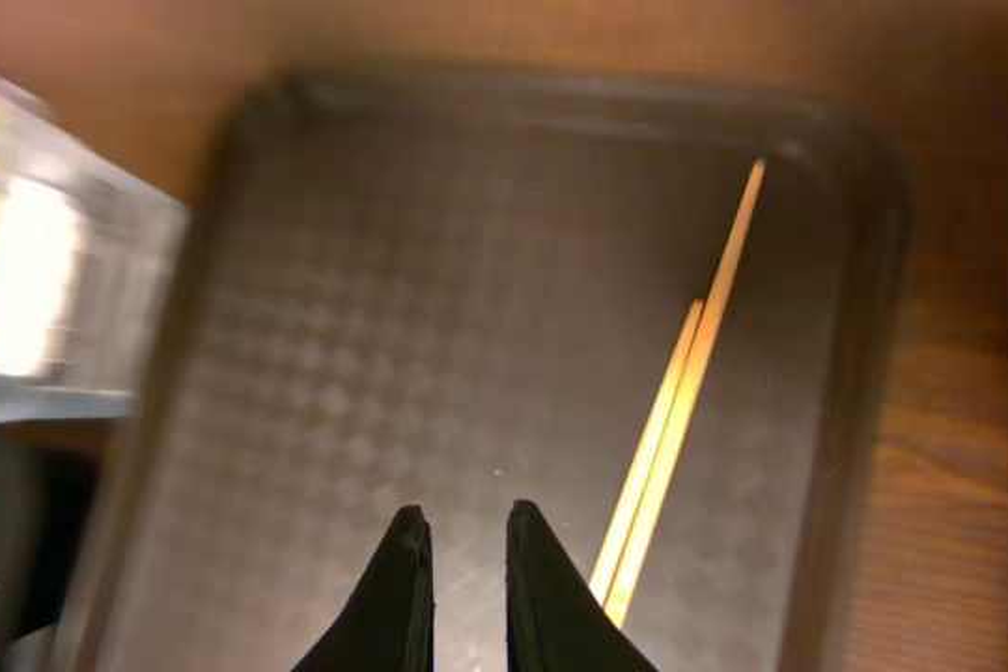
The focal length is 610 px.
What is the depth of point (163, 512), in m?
0.279
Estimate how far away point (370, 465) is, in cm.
25.8
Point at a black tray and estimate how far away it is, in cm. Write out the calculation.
Location: (460, 232)
Edges: (151, 367), (881, 377)
Size in pixels = √((881 - 151)² + (377 - 367)²) = 730 px
True size ≈ 30.7 cm
Depth = focal length · true size / size in pixels = 610 · 30.7 / 730 = 25.7 cm
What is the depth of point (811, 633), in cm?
20.4
